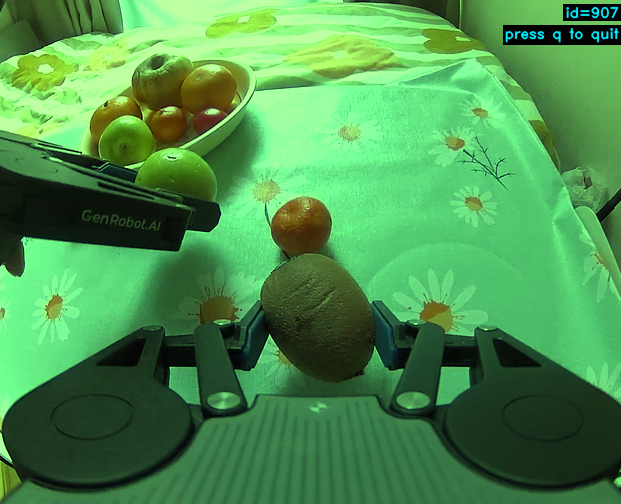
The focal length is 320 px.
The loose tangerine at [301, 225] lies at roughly 19.2 cm from the camera.
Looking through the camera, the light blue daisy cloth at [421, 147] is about 26.1 cm away.
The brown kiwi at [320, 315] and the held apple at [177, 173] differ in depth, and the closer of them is the brown kiwi.
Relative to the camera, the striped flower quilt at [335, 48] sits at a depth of 73.7 cm.
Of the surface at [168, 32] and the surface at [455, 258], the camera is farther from the surface at [168, 32].
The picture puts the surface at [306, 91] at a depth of 32.1 cm.
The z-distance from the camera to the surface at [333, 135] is 27.7 cm.
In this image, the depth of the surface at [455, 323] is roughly 17.9 cm.
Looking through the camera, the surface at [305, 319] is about 12.1 cm away.
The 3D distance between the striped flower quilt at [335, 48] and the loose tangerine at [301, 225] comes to 76.2 cm.
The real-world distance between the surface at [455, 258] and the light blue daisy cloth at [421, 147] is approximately 11.3 cm.
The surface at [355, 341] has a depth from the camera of 11.9 cm.
